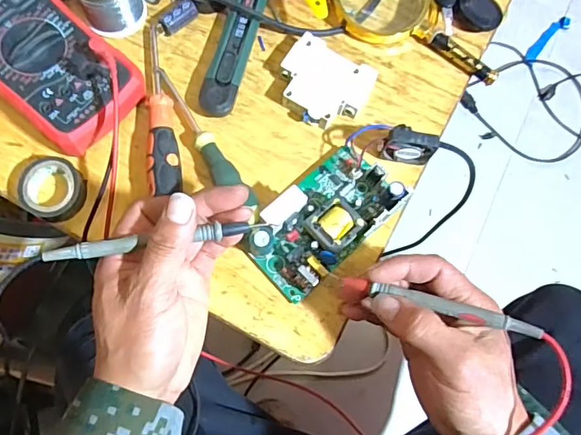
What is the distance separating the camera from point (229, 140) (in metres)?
0.403

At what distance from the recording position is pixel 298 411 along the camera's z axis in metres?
0.836

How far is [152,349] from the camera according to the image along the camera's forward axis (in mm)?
288

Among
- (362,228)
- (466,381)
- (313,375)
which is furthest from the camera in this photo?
(313,375)

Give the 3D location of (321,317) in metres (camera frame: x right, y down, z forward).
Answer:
(0.024, 0.077, 0.373)

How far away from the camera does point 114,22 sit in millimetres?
418

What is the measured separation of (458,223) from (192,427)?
731 mm

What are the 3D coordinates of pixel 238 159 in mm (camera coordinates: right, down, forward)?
(-43, -48, 400)

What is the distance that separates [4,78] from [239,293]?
237 millimetres

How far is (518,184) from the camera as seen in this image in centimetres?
101.1

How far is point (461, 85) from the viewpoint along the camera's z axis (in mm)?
436

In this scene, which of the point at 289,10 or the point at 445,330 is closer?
the point at 445,330

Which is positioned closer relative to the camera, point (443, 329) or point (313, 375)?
point (443, 329)

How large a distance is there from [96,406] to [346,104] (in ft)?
0.952

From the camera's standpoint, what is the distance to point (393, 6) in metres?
0.454

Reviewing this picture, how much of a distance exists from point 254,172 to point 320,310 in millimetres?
124

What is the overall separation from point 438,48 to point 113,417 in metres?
0.392

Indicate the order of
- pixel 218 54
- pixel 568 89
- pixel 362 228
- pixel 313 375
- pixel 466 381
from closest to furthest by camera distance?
pixel 466 381
pixel 362 228
pixel 218 54
pixel 313 375
pixel 568 89

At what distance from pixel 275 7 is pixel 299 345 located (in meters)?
0.302

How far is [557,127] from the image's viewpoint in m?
1.057

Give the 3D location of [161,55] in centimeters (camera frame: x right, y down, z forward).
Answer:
(-11.2, -14.2, 42.3)

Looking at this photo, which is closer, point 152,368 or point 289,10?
point 152,368

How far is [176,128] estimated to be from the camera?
40.4 centimetres
